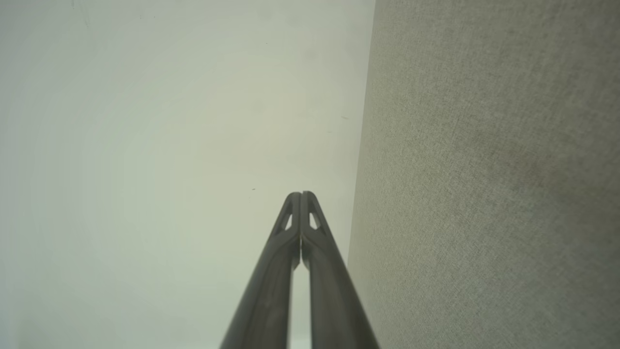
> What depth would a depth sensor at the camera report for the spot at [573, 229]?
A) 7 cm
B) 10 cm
B)
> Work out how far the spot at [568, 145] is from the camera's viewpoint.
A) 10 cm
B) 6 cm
A)
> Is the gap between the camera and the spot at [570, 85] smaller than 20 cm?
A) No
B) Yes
B)
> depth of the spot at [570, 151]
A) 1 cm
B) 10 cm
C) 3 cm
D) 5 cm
B)
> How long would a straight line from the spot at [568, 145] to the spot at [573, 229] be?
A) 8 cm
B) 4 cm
B)
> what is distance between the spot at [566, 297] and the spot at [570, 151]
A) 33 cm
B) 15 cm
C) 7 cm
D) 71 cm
C)
